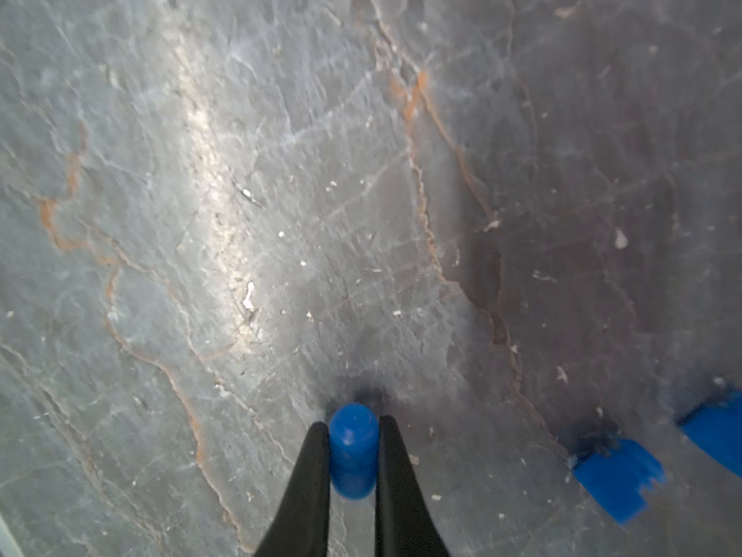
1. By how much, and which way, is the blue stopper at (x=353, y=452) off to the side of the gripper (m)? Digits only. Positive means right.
+0.002
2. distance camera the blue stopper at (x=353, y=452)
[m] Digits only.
0.083
